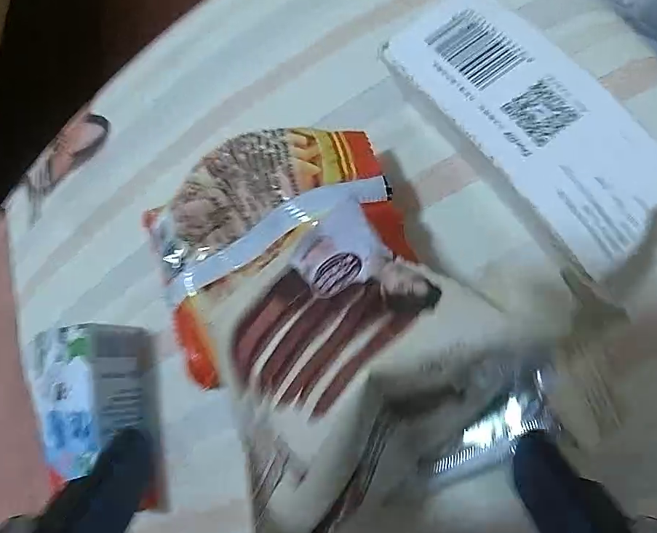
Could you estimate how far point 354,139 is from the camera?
0.150 metres

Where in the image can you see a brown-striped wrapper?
(313, 351)

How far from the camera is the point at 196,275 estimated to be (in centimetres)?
16.4

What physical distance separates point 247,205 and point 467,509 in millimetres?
128

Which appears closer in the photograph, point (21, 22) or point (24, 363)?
point (24, 363)

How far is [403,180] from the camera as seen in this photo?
16.3 centimetres

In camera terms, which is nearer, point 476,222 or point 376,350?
point 376,350

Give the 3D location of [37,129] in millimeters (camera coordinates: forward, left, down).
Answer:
(1085, 854, -424)

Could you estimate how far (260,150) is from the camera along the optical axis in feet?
0.486

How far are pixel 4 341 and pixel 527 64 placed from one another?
13.37 inches

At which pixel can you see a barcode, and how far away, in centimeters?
[539,126], 11.3 centimeters

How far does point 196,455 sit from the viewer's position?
0.578 feet

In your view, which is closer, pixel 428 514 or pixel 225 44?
pixel 428 514

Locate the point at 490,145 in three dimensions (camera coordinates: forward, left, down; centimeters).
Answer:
(11.8, -4.5, -3.5)

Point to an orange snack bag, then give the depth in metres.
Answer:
(263, 206), 0.146 metres

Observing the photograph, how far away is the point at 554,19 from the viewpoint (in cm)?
15.0

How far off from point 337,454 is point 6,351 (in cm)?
27.7

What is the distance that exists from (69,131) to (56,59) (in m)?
1.284

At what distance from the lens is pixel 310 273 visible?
0.385ft

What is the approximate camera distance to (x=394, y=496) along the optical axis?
0.142 meters
